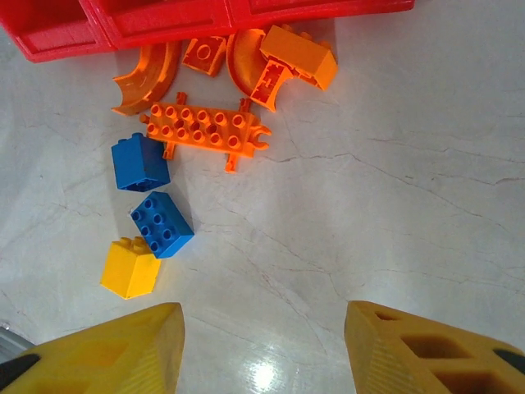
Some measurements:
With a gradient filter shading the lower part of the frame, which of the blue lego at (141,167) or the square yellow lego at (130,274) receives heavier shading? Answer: The square yellow lego
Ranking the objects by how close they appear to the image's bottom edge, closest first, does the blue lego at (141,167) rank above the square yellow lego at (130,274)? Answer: No
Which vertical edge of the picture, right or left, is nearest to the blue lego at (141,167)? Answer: Left
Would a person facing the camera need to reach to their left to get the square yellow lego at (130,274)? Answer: No
